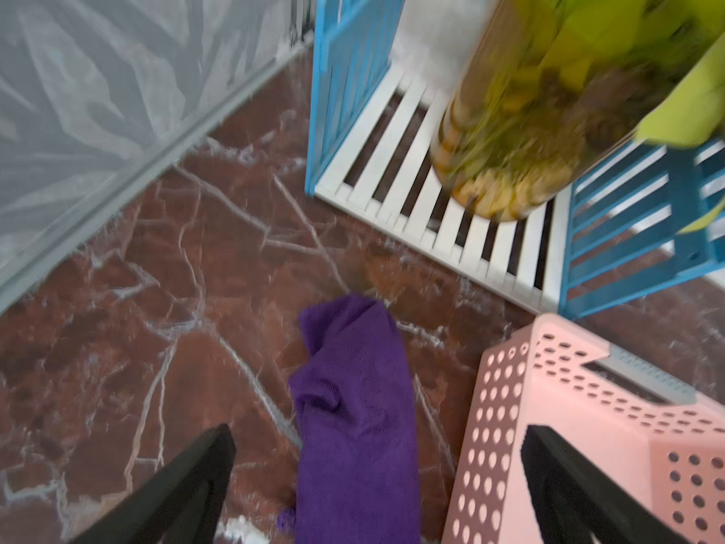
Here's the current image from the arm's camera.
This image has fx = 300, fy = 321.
Comparing the spot at pixel (509, 53) with the spot at pixel (345, 217), the nearer to the camera is the spot at pixel (509, 53).
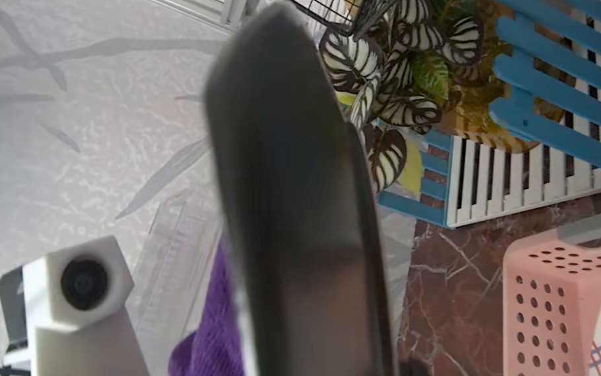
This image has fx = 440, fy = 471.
Comparing the spot at pixel (8, 256) with the spot at pixel (513, 308), the nearer to the camera is the spot at pixel (513, 308).
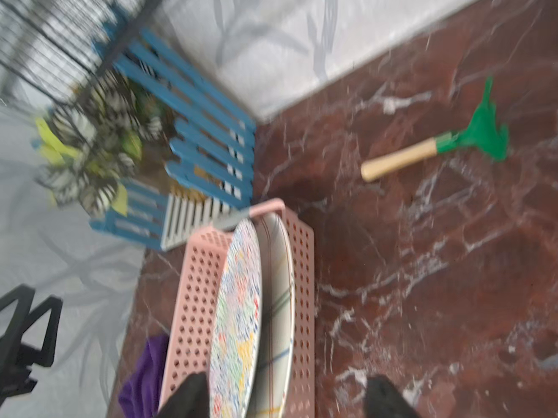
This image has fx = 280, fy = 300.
Comparing the spot at pixel (423, 332) with the spot at pixel (463, 66), the nearer to the camera is the spot at pixel (423, 332).
